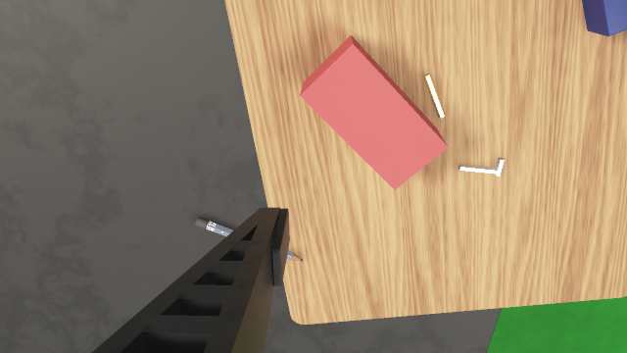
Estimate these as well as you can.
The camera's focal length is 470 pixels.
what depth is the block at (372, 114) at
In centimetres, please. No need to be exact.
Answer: The depth is 36 cm.
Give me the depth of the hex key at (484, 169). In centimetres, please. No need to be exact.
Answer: Close to 42 cm.
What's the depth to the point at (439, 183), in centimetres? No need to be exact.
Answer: I'd estimate 43 cm.
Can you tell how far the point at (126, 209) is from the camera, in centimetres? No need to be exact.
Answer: Somewhere near 46 cm.
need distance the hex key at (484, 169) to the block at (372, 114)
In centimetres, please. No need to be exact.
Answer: Just about 13 cm.
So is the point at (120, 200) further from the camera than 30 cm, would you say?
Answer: yes
